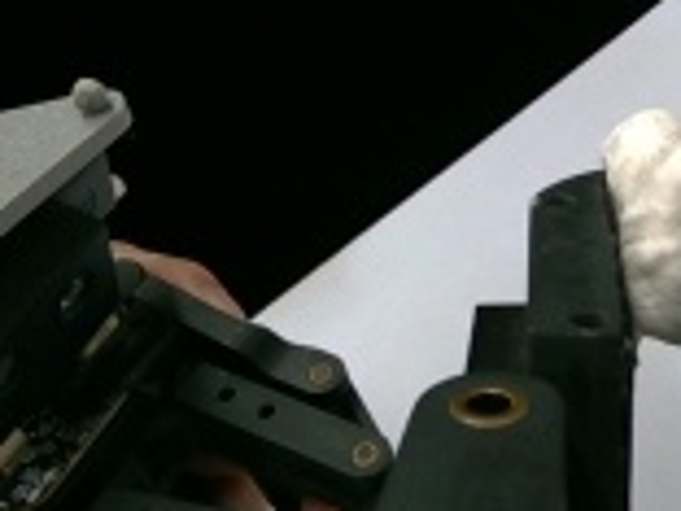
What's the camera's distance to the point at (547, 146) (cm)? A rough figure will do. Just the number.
43

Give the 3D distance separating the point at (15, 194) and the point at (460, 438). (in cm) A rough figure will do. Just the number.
13

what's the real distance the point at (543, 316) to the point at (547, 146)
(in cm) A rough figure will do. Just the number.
36

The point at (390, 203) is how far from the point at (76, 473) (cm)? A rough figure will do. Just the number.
104

